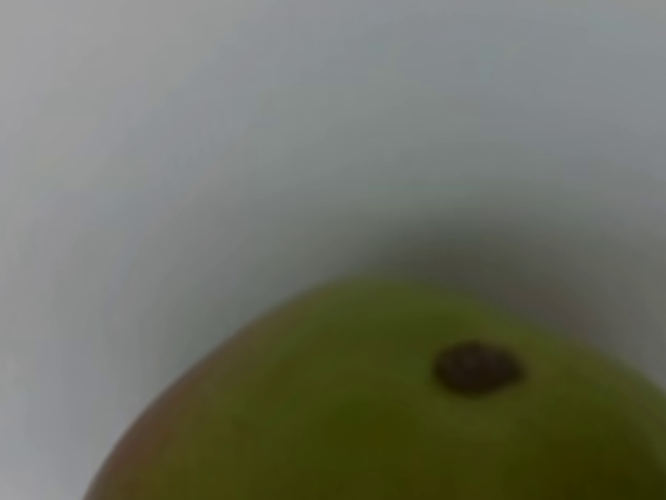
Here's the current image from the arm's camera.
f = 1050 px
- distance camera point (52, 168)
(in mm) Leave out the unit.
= 145
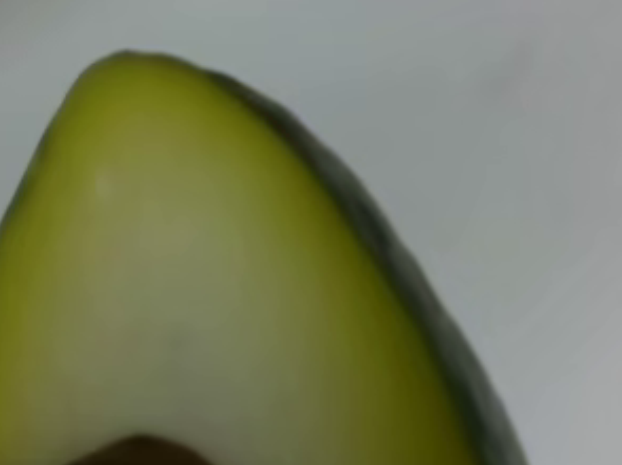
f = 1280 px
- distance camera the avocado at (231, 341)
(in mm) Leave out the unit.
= 95
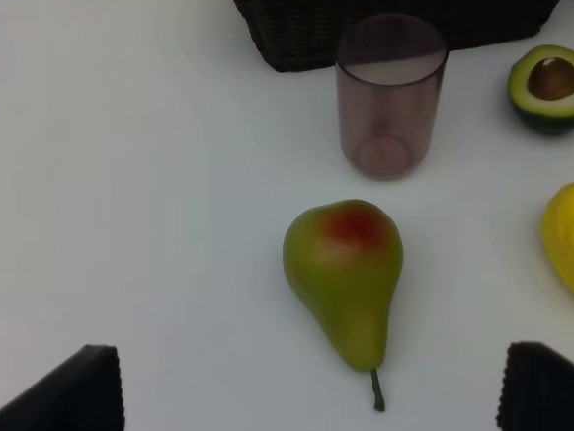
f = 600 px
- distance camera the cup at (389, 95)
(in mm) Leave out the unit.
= 354
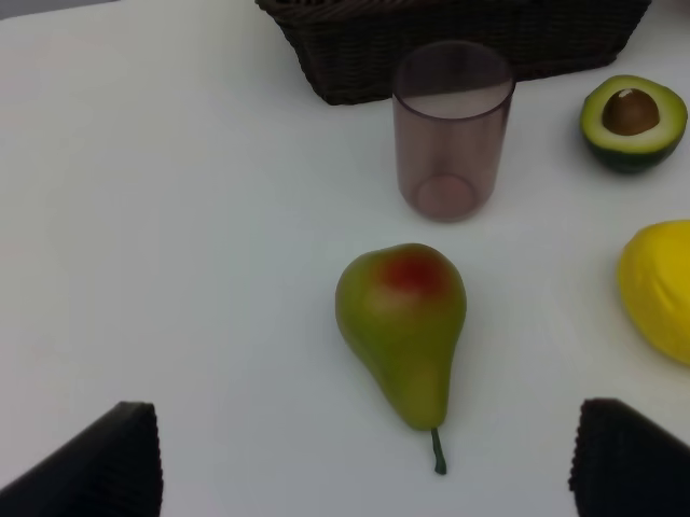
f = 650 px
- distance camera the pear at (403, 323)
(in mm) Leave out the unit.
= 333
